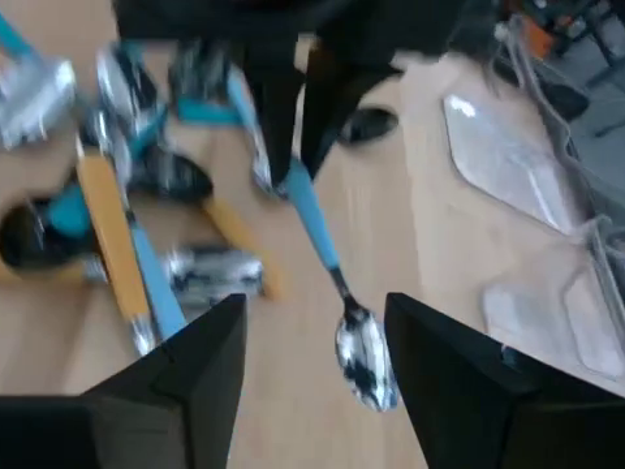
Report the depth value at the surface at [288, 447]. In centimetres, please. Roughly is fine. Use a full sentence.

Relative to the camera, the surface at [288, 447] sits at a depth of 23 centimetres.

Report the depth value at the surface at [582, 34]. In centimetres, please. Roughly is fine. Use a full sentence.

Relative to the camera, the surface at [582, 34] sits at a depth of 345 centimetres.

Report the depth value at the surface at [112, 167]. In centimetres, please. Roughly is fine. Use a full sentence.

Relative to the camera, the surface at [112, 167] sits at a depth of 22 centimetres.

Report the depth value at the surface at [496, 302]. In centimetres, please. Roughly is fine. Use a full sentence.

Relative to the camera, the surface at [496, 302] sits at a depth of 39 centimetres.

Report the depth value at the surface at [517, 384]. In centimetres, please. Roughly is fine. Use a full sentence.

Relative to the camera, the surface at [517, 384] sits at a depth of 6 centimetres.

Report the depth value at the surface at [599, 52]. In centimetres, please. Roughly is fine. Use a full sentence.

Relative to the camera, the surface at [599, 52] sits at a depth of 336 centimetres.

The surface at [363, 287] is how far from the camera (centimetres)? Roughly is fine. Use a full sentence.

Seen from the camera, the surface at [363, 287] lies at a depth of 31 centimetres.

